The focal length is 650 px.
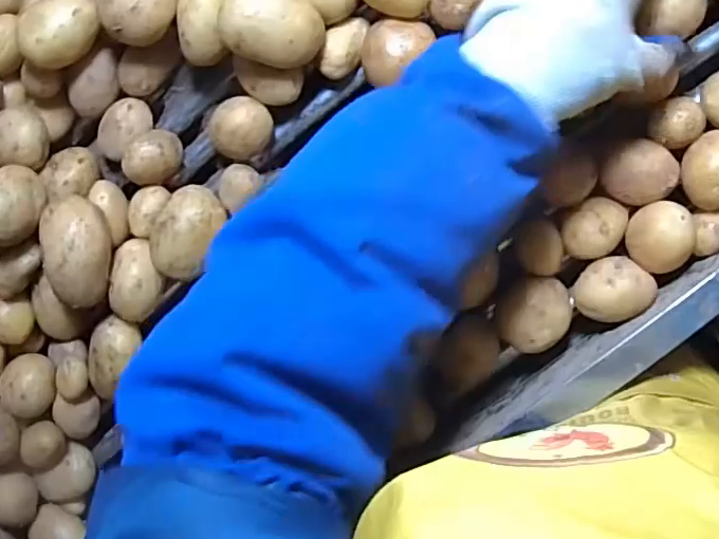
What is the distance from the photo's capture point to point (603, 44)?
0.282 metres

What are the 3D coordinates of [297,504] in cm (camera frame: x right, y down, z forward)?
(-2.8, 9.3, 24.9)

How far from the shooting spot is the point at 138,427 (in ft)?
0.875

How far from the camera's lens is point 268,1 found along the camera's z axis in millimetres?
371

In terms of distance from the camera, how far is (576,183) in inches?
15.19

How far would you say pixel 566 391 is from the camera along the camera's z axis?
1.288 feet

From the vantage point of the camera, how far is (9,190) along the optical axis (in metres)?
0.401

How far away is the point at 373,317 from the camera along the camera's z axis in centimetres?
25.8

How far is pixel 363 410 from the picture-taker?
0.867ft

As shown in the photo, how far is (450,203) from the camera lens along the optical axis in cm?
26.6
